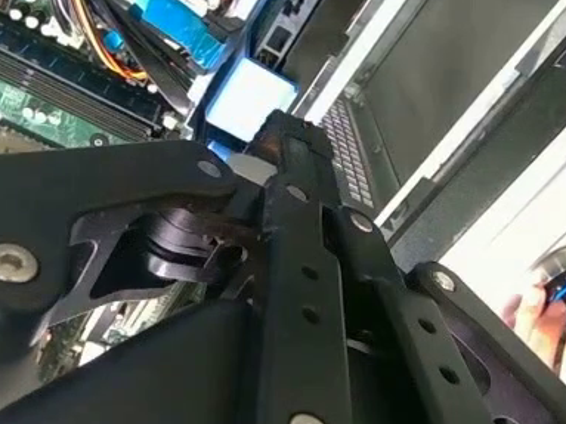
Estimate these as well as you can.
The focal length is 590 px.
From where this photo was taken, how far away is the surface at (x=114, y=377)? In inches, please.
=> 2.6 inches
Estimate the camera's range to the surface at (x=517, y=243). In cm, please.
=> 43.5 centimeters
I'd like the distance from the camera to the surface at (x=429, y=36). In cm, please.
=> 29.8 centimeters
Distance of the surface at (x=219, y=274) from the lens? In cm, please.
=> 10.8 centimeters
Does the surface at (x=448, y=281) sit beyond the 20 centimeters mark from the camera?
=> no
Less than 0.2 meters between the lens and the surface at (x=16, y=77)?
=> no
